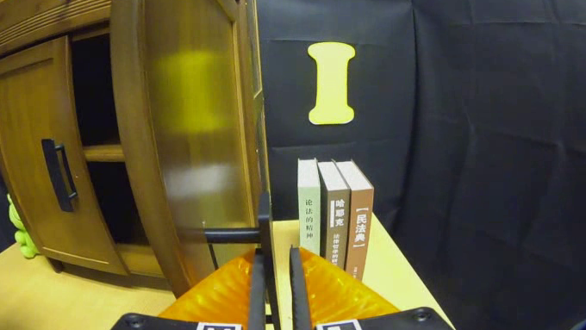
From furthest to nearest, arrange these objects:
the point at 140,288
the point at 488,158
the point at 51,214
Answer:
the point at 488,158
the point at 140,288
the point at 51,214

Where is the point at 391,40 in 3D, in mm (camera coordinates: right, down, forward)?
(375, -500, 868)

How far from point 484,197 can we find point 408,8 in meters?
0.82

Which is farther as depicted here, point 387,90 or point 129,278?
point 387,90

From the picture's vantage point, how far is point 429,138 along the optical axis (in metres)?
0.95

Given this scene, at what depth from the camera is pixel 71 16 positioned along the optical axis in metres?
0.26

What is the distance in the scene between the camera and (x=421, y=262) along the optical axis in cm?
106.0

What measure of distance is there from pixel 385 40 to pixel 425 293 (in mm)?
908

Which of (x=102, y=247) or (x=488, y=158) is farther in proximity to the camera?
(x=488, y=158)

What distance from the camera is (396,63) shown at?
0.91 meters

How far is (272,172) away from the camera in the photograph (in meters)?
0.97

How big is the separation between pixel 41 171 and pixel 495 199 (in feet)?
3.82

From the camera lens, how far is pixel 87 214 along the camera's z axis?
1.295ft

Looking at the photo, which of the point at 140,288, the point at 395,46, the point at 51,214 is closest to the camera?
the point at 51,214

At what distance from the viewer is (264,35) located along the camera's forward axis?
78.4 cm

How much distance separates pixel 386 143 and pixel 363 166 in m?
0.14

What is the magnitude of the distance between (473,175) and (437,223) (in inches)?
11.45

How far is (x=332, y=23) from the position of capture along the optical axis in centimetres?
80.5

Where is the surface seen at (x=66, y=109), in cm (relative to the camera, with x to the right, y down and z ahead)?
(-35.2, -8.3, 31.5)

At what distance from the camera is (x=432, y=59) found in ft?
2.76

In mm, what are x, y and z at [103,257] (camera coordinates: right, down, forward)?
(-372, 232, 437)

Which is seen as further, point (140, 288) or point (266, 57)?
point (266, 57)

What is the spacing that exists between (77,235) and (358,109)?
94.1 cm
